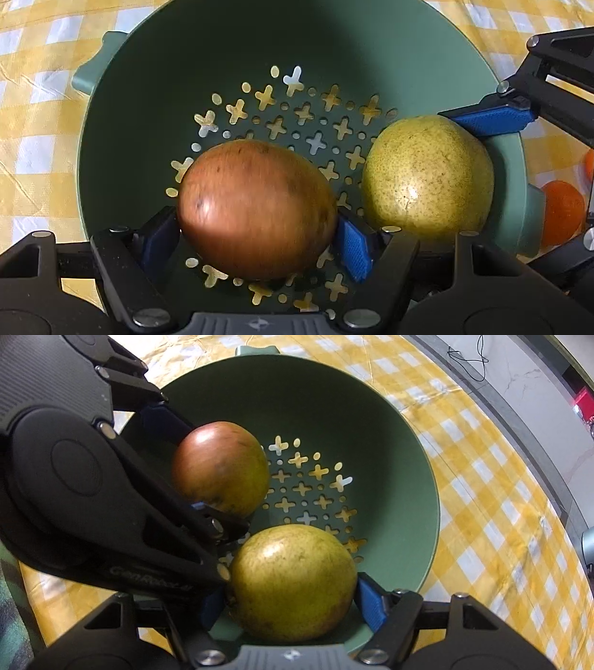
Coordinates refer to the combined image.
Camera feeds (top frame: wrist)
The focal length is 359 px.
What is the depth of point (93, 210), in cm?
12.7
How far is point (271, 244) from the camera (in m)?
0.121
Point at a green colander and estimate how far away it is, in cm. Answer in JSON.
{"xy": [209, 38], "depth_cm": 18.9}
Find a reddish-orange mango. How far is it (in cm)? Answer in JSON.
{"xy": [256, 209], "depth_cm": 12.2}
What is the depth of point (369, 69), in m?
0.214
